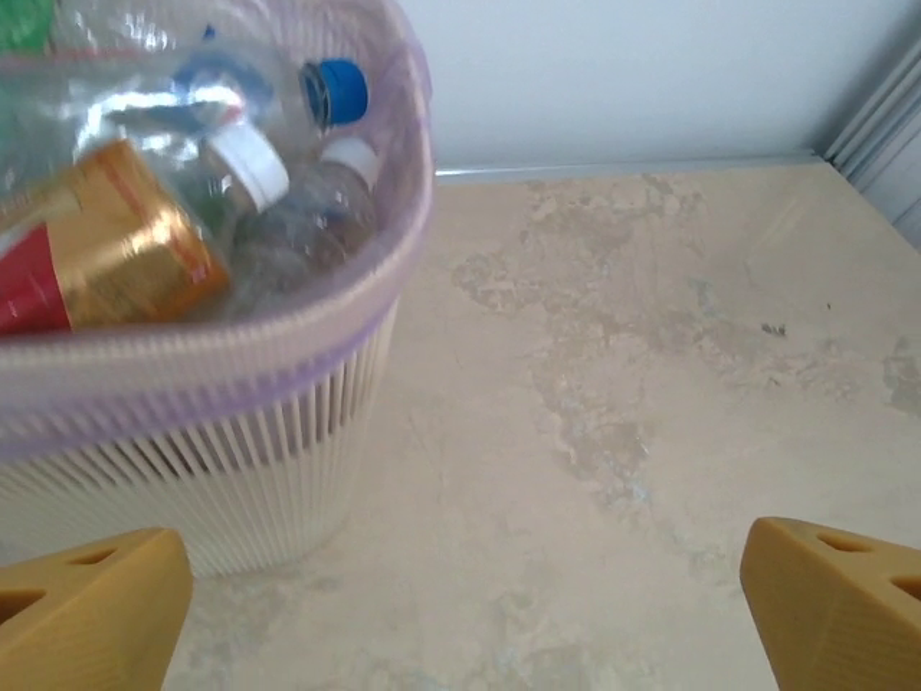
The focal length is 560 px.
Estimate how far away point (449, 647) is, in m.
0.379
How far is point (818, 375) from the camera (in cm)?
58.8
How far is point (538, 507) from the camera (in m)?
0.449
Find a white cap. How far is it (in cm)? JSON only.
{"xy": [255, 161], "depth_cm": 20.4}
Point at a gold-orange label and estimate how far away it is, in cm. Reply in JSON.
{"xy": [127, 254], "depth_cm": 17.5}
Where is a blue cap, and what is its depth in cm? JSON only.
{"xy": [340, 89], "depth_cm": 26.4}
